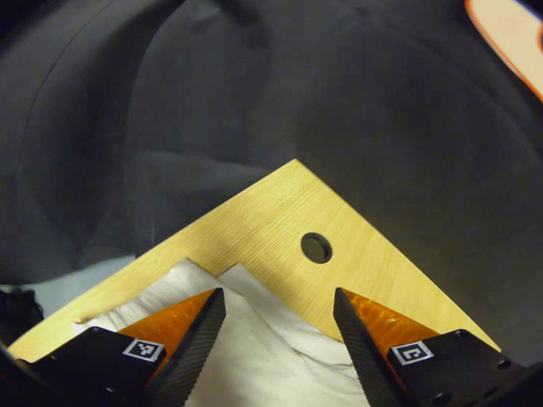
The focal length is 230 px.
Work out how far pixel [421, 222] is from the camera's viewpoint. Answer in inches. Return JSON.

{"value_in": 14.4}

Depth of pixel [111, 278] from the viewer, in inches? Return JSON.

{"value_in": 8.0}

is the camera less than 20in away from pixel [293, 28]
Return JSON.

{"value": true}

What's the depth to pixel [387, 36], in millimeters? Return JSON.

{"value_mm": 214}

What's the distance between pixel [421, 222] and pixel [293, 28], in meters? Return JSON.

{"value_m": 0.440}

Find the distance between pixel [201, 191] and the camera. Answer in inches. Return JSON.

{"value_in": 19.3}

